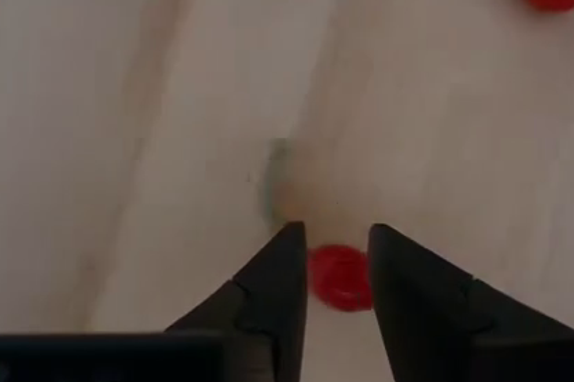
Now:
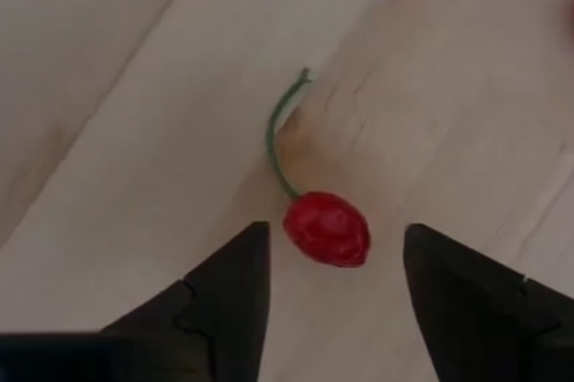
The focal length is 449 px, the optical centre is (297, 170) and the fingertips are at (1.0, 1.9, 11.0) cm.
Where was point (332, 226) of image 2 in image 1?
[341, 274]
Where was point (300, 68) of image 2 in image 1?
[276, 138]
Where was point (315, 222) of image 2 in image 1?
[325, 276]
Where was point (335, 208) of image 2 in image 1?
[340, 259]
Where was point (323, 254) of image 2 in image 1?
[342, 303]
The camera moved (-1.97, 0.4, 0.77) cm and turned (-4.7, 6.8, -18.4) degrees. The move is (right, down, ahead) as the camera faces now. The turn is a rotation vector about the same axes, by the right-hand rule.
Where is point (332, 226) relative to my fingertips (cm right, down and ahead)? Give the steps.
Same point in image 1: (341, 274)
Lens distortion: small
Without the rotation = (341, 274) rotated by (4.7, -6.8, 18.4) degrees = (260, 236)
Shift in x = 260 - 332 = -72 px
Pixels from centre = 260 - 297 = -37 px
Depth = (focal length × move right - pixels from centre × move ahead) / shift = (449 × (-1.97) - (-37) × 0.77) / (-72) = (-884.53 - (-28.49)) / (-72) = -856.04 / (-72) = 11.9 cm
Right of the camera = (x - centre x) × depth / focal length = (332 - 297) × 11.9 / 449 = 0.9 cm
Down from the camera = (y - centre y) × depth / focal length = (226 - 170) × 11.9 / 449 = 1.5 cm
Offset = (right, down, depth) - fingertips = (0.9, 1.5, 11.9) - (1.0, 1.9, 11.0) = (-0.1, -0.4, 0.9) cm
Between the fingers? maybe
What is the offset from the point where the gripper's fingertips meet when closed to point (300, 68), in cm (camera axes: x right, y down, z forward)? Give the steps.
Same point in image 1: (276, 138)
Lens distortion: small
Without the rotation = (276, 138) rotated by (4.7, -6.8, 18.4) degrees = (240, 87)
Shift in x = 240 - 300 = -60 px
Pixels from centre = 240 - 297 = -57 px
Depth = (focal length × move right - pixels from centre × move ahead) / shift = (449 × (-1.97) - (-57) × 0.77) / (-60) = (-884.53 - (-43.89)) / (-60) = -840.64 / (-60) = 14.0 cm
Right of the camera = (x - centre x) × depth / focal length = (300 - 297) × 14.0 / 449 = 0.1 cm
Down from the camera = (y - centre y) × depth / focal length = (68 - 170) × 14.0 / 449 = -3.2 cm
Offset = (right, down, depth) - fingertips = (0.1, -3.2, 14.0) - (1.0, 1.9, 11.0) = (-0.9, -5.1, 3.0) cm
Between the fingers? no
